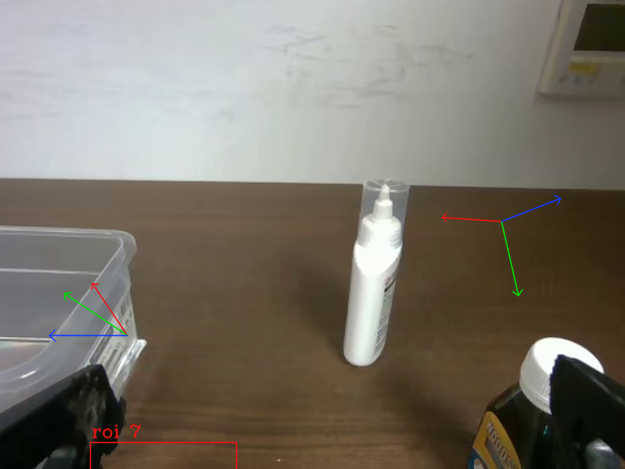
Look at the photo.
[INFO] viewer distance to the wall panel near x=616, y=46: 54.8 centimetres.
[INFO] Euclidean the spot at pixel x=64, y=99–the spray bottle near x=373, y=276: 50.7 centimetres.
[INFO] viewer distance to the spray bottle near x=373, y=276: 28.0 centimetres.
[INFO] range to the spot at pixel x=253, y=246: 46.6 centimetres.
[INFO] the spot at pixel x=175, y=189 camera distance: 59.0 centimetres.
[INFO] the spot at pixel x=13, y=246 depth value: 30.1 centimetres.
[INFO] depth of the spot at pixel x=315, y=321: 36.5 centimetres.
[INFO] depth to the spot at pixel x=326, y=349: 33.6 centimetres.
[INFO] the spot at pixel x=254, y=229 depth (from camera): 50.2 centimetres.
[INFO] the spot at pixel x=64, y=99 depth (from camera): 55.8 centimetres.
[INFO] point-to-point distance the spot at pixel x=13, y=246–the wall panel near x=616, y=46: 71.0 centimetres.
